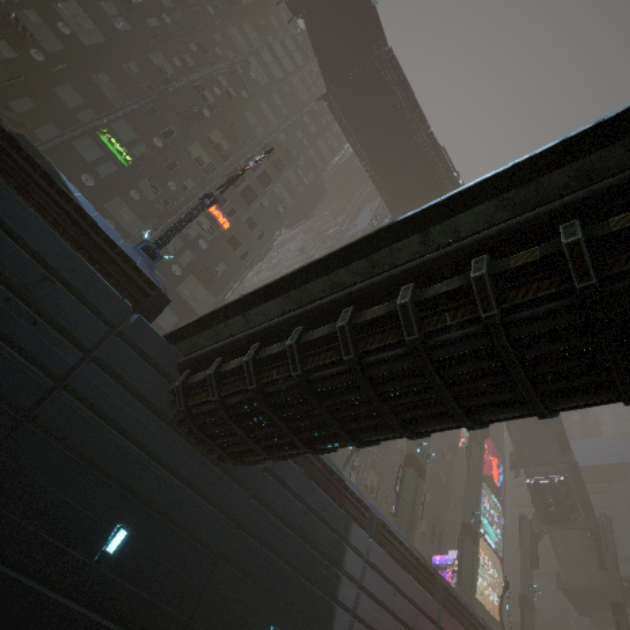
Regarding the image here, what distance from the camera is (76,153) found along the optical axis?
23.5 meters

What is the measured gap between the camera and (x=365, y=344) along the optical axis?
7.88 m

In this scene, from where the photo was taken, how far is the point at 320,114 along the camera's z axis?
46240 mm

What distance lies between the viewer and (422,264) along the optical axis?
7.78 meters

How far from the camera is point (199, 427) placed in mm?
11480

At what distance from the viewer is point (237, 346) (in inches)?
422

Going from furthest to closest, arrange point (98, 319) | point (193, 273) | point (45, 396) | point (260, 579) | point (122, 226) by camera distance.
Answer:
point (193, 273), point (122, 226), point (260, 579), point (98, 319), point (45, 396)

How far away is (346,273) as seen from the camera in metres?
9.15

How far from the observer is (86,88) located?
27120 mm

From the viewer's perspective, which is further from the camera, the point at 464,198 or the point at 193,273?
the point at 193,273

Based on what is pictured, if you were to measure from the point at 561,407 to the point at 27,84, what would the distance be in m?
29.1

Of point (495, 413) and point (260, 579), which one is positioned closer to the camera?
point (495, 413)

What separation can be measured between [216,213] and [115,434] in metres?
21.6

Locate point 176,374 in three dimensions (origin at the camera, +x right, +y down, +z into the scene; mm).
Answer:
(-3781, 1685, 12170)

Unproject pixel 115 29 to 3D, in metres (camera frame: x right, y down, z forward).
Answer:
(-11.91, -17.17, 28.33)

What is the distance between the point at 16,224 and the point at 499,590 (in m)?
55.7

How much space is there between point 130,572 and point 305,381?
6.15 metres

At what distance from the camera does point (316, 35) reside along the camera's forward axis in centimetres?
3246

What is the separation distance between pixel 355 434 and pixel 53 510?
6.52m

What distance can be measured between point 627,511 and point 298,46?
238ft

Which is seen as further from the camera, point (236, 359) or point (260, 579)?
point (260, 579)

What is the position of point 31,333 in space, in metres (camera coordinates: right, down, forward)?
(-6.11, 0.45, 9.82)

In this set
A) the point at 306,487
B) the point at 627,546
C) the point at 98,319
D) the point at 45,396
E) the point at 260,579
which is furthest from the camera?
the point at 627,546
